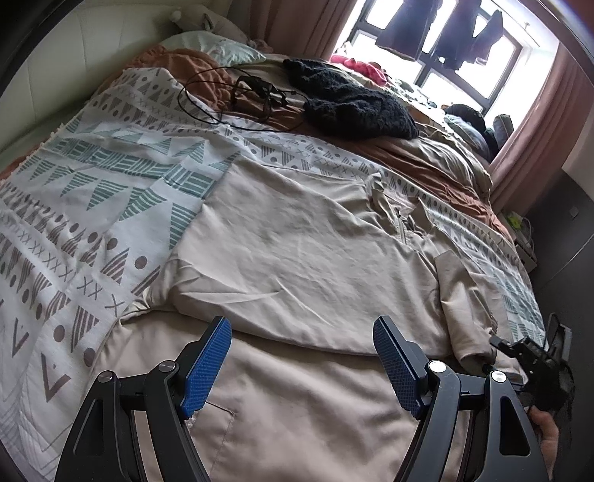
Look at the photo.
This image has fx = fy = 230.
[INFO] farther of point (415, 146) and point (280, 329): point (415, 146)
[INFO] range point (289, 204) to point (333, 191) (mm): 110
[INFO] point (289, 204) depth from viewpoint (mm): 342
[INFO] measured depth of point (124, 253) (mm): 204
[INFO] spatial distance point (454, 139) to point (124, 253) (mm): 1345
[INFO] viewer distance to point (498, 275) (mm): 482
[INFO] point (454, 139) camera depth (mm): 929
